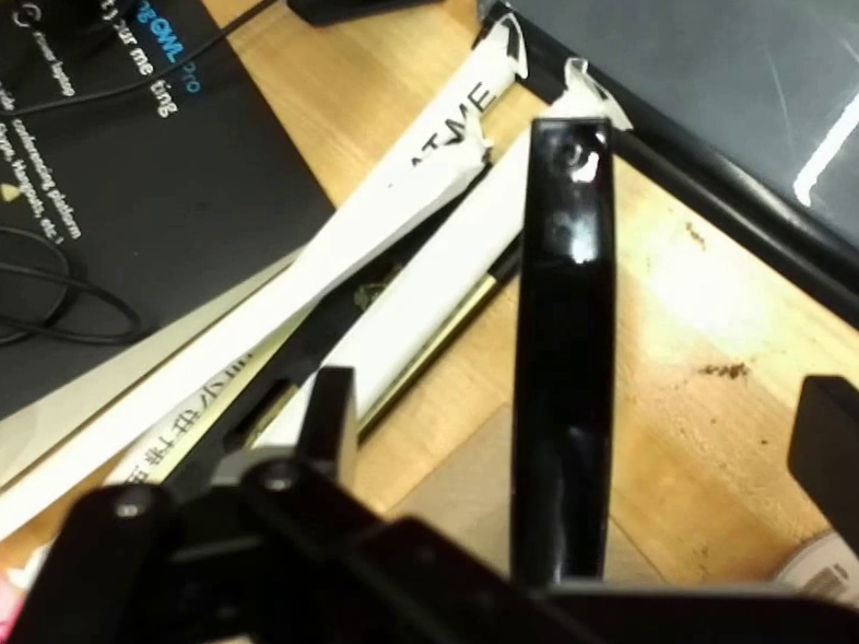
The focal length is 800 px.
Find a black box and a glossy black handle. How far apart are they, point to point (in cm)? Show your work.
Black box: pixel (114, 168), depth ≈ 27.8 cm
Glossy black handle: pixel (565, 332), depth ≈ 16.6 cm
Gap across the image ≈ 14.8 cm
Depth gap = 27.8 - 16.6 = 11.2 cm
Straight-line distance = sqrt(gap across the image^2 + depth gap^2) = sqrt(14.8^2 + 11.2^2) = 18.6 cm
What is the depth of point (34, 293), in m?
0.263
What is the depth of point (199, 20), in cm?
29.1
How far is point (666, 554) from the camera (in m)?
0.232
